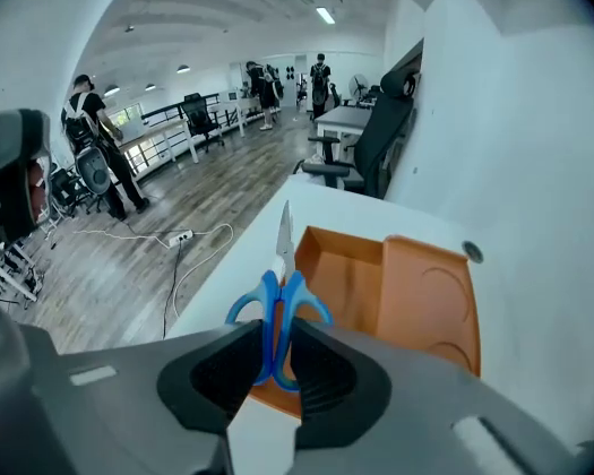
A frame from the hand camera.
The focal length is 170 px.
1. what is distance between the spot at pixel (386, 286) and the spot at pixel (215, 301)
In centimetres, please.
25.0 cm
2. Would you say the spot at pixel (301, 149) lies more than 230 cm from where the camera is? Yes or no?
Yes
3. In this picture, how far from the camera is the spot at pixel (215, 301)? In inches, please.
Somewhere near 9.8 in.
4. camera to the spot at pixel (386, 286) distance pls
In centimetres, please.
It's roughly 20.0 cm from the lens.
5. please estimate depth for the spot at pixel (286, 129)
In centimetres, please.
It's roughly 385.9 cm from the lens.
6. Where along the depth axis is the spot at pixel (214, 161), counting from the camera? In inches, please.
Looks like 100.0 in.
